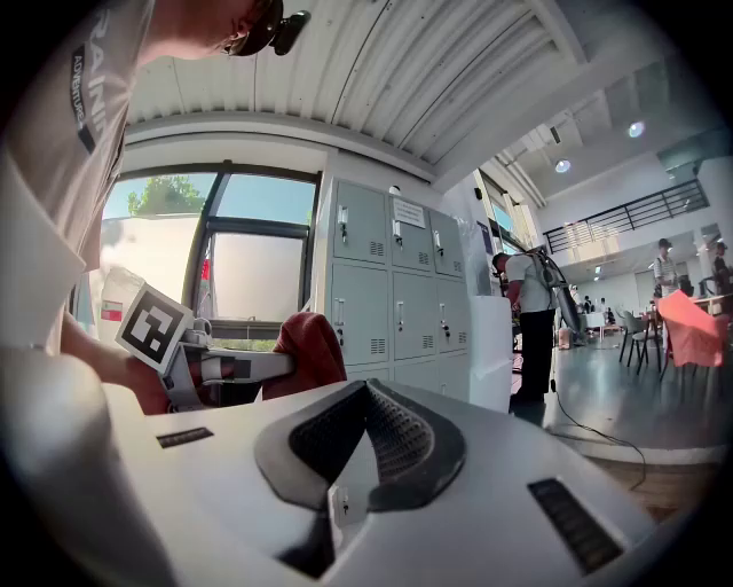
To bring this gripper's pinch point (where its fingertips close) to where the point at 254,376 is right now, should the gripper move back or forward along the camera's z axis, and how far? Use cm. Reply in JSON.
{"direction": "forward", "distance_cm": 4.8}

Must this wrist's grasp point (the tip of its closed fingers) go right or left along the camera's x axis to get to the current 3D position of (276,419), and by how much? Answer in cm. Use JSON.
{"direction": "left", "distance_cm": 3.1}

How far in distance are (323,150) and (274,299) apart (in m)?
1.406

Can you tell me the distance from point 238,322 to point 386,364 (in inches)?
46.49

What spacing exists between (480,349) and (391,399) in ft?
3.859

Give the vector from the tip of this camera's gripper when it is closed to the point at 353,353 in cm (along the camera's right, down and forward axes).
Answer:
(-5.5, 19.3, 57.6)

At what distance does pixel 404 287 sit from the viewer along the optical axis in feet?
2.766

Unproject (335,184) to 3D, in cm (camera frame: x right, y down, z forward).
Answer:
(-16.8, -54.5, 77.5)

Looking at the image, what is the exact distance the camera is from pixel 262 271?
129.9 cm

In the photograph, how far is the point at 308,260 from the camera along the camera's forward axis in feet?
4.501

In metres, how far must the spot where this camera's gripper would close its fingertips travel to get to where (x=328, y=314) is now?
0.581

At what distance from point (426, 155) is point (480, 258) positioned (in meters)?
1.363

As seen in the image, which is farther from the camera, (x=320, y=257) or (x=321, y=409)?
(x=320, y=257)

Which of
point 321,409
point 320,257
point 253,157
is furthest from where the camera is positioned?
point 253,157

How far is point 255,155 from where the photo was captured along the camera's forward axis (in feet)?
3.987

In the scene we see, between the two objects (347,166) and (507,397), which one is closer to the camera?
(507,397)

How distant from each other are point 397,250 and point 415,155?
1.620 meters

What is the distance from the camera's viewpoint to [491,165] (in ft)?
11.403

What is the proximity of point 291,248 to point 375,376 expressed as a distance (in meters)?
1.247

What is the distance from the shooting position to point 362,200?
82.6 cm

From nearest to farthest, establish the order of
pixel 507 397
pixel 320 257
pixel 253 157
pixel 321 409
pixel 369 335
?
pixel 321 409 < pixel 369 335 < pixel 320 257 < pixel 507 397 < pixel 253 157

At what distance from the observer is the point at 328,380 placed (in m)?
0.175

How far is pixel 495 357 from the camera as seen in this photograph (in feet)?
3.366

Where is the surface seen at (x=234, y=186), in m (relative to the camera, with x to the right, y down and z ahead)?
(-1.271, -1.012, 1.241)

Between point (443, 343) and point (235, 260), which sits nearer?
point (443, 343)

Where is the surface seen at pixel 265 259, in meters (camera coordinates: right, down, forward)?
(-0.867, -0.281, 1.316)

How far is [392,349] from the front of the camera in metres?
0.761
